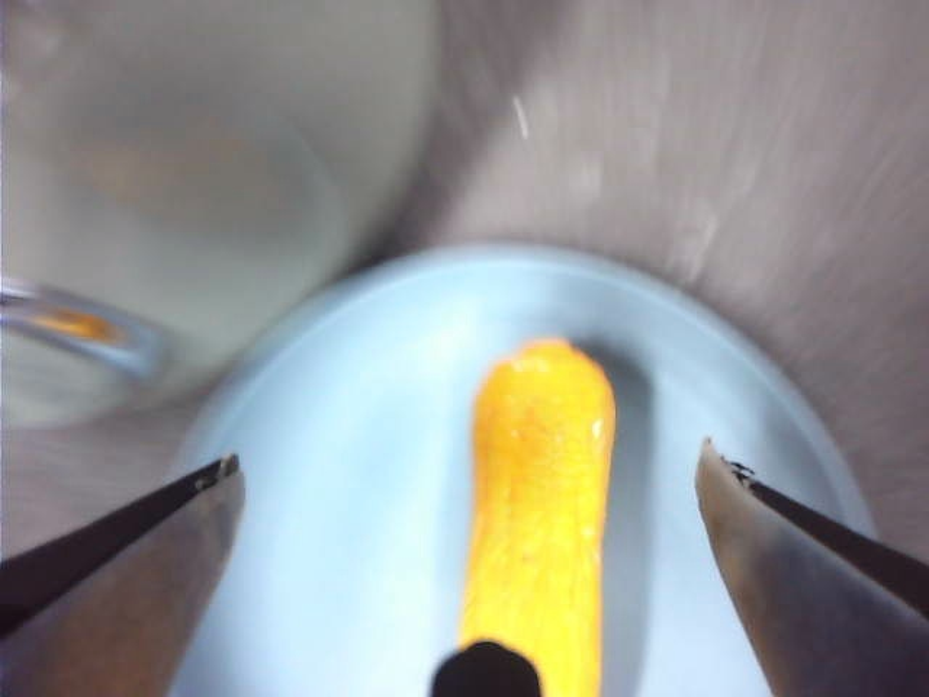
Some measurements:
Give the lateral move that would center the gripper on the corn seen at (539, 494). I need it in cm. 1.6 right
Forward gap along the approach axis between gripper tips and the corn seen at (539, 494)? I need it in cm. 2.4
